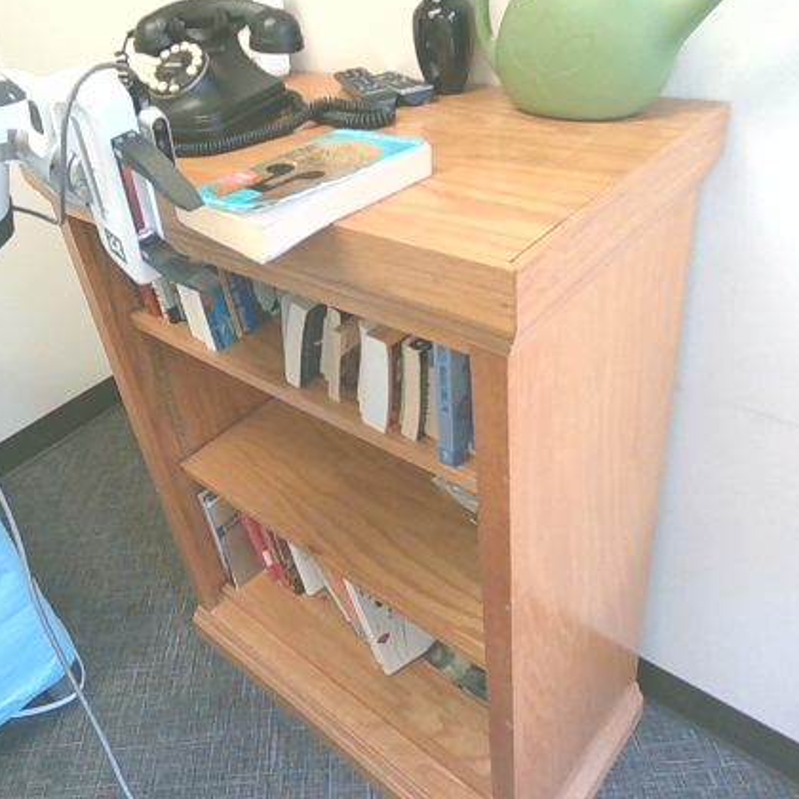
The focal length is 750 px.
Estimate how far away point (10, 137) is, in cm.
69.3
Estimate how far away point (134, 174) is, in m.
0.610
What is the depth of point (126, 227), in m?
0.674
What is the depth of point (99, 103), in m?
0.590
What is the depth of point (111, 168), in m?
0.628
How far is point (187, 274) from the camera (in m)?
0.650
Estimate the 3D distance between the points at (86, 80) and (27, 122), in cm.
11.6
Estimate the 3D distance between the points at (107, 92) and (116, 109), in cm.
1.5
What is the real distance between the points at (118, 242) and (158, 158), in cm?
13.6
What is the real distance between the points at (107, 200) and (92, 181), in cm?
2.8
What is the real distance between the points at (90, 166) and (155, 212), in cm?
6.8
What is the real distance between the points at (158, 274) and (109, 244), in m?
0.059
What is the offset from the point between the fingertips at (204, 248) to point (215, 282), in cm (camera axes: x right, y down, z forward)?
0.5, 2.5, 3.2
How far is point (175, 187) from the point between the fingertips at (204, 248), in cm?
5.5
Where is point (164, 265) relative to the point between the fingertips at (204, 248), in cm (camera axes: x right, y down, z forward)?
-4.5, 0.8, 6.0
